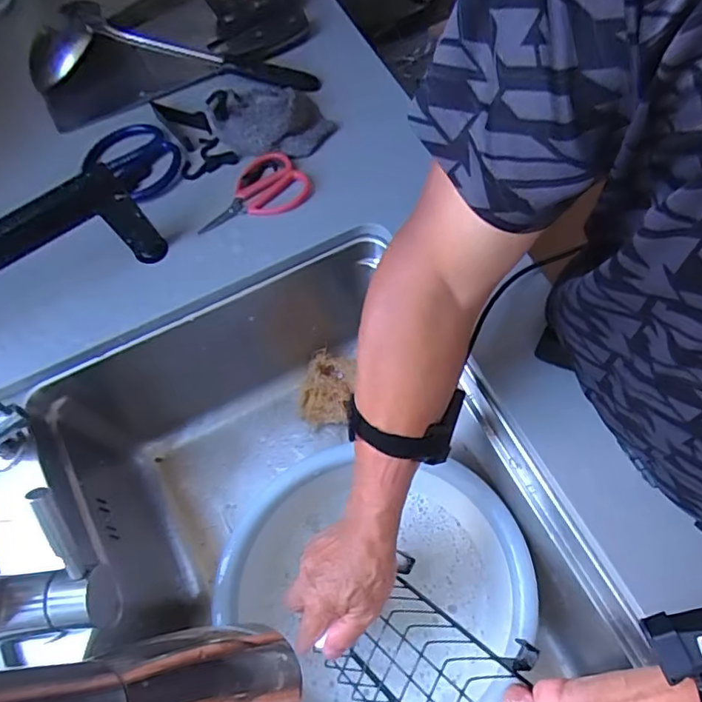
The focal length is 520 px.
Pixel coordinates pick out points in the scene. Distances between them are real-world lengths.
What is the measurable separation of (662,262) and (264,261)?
1.308ft

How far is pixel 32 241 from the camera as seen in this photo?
501mm

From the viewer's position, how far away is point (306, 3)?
727mm

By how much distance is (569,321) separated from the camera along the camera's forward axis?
0.367 metres

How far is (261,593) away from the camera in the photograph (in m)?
0.562

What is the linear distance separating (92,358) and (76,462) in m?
0.167

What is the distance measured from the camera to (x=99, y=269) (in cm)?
57.1

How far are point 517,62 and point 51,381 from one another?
486mm

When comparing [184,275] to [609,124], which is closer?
[609,124]

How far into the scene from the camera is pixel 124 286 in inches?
22.21

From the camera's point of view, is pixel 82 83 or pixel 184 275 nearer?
pixel 184 275

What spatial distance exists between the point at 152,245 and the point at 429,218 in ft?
1.109

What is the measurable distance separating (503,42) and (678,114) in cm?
8.5

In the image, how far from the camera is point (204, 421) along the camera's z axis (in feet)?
2.261

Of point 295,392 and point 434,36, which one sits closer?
point 295,392

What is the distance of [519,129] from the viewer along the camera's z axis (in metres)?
0.259

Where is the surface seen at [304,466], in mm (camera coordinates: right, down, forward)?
(-48, 128, 558)

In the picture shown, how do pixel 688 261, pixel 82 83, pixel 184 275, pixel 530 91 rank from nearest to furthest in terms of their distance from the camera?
1. pixel 688 261
2. pixel 530 91
3. pixel 184 275
4. pixel 82 83

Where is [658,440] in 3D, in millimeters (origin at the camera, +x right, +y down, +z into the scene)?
(204, 60, 324)

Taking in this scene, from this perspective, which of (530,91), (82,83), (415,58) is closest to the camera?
(530,91)

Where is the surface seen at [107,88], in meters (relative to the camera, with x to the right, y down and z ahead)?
(-0.270, -0.287, 0.674)

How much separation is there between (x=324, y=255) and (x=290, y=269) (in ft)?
0.128

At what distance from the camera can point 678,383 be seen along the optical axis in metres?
0.278
